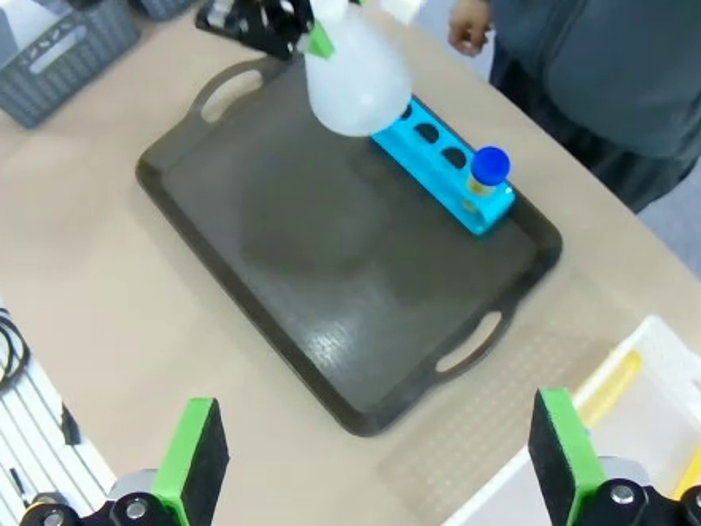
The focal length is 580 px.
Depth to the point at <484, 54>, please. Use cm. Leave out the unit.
168.4
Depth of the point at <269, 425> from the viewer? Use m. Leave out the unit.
0.549
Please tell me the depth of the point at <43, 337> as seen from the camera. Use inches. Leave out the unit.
23.1
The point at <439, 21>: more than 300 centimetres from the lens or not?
No
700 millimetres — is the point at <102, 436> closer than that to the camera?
Yes
